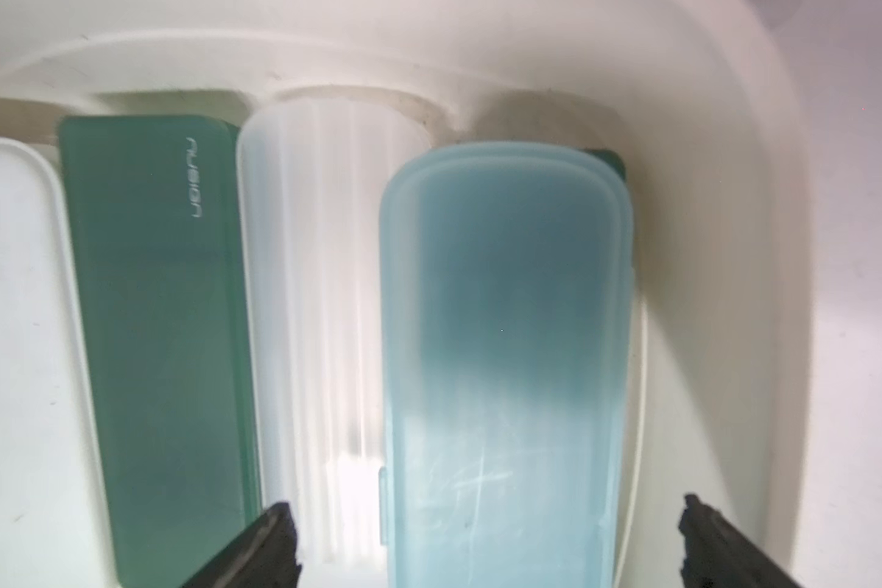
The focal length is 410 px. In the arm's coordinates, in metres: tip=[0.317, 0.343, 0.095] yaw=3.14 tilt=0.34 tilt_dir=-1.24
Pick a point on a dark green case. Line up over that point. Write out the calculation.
Dark green case: pixel (151, 187)
Going straight down, the gripper lands at: (494, 445)
Gap right in the image ≈ -0.131 m
Gap up in the image ≈ 0.078 m
Image right, in the arm's axes = (cos(yaw), sin(yaw)) = (cos(3.14), sin(3.14)) = (-1.000, 0.002)
Image up, in the arm's axes = (-sin(yaw), cos(yaw)) = (-0.002, -1.000)
Move = gap right × image right + gap up × image up = -0.131 × (-1.000, 0.002) + 0.078 × (-0.002, -1.000) = (0.131, -0.078) m
New position = tip + move = (0.317, 0.343) + (0.131, -0.078) = (0.448, 0.265) m
Distance to move = √(0.131² + (-0.078)²) = 0.152 m
Lined up before the move (within 0.02 m)? 0.152 ≥ 0.02, so no
